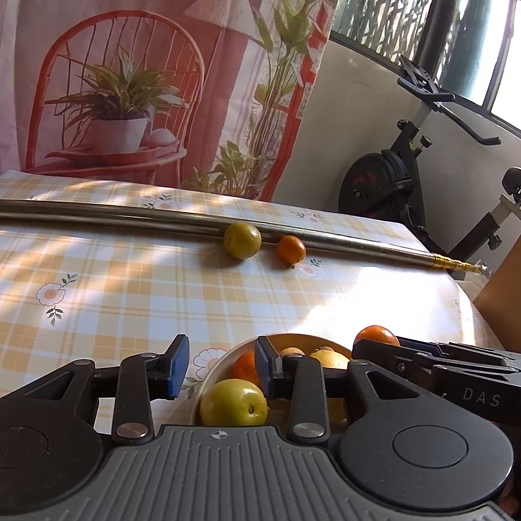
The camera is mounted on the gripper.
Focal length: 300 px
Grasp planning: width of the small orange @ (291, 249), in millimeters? 40 mm.
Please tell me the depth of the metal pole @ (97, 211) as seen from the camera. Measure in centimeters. 35.7 cm.
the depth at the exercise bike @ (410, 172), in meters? 1.037 m.
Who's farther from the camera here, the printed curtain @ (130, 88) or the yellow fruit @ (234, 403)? The printed curtain.
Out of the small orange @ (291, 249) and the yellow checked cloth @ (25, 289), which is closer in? The yellow checked cloth.
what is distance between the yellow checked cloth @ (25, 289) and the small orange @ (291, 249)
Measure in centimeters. 32.5 cm.
